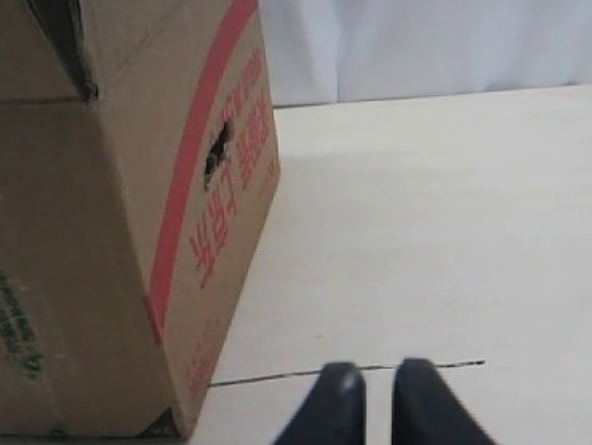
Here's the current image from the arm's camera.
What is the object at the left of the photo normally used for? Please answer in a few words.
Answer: Packing and transporting goods
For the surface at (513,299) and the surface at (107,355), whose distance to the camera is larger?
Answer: The surface at (513,299)
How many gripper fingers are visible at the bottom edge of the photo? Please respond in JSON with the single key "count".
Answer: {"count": 2}
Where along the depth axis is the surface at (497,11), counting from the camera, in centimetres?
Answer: 64.7cm
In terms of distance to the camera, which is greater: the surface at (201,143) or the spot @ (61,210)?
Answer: The surface at (201,143)
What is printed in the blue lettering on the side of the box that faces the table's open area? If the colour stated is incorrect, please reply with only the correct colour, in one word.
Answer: Red
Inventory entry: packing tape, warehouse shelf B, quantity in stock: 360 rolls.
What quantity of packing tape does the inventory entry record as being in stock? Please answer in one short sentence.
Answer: The entry records 360 rolls of packing tape in stock.
